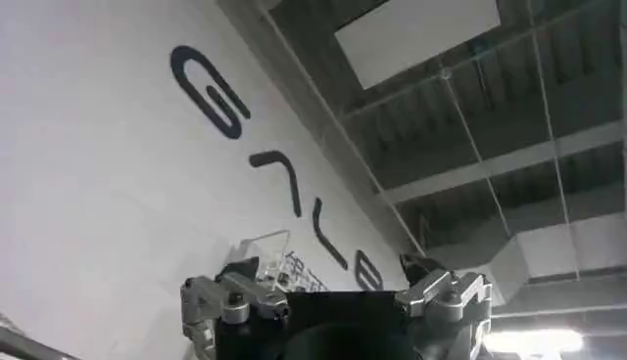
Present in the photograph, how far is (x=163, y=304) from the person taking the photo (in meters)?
0.416

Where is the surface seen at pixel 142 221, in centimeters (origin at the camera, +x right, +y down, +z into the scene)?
(-23.1, 4.6, 42.6)

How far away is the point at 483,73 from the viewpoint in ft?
2.828

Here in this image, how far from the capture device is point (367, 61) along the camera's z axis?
2.554 ft

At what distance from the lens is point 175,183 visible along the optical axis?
481mm

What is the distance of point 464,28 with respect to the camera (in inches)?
26.93

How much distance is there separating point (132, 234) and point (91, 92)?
7.58 inches

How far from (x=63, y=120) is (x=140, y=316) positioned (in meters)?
0.252

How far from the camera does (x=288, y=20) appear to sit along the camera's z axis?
83.3 cm

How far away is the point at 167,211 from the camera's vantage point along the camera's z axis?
457 millimetres

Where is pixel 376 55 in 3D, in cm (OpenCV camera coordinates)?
(14.0, -30.9, 76.3)

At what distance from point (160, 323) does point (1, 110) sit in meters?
0.295

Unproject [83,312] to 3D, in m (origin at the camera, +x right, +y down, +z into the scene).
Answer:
(-0.252, 0.136, 0.347)

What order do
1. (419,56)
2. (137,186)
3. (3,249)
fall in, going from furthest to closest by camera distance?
(419,56) → (137,186) → (3,249)

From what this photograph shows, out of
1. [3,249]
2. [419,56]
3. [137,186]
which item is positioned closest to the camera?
[3,249]

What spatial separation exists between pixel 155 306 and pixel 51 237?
14.2cm

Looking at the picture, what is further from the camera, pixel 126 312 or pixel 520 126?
pixel 520 126

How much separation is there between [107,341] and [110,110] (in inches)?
11.34

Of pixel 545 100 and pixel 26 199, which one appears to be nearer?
pixel 26 199

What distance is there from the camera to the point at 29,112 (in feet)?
1.170

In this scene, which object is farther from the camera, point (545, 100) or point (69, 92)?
point (545, 100)

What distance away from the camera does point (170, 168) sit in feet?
1.581

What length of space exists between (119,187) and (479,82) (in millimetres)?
880
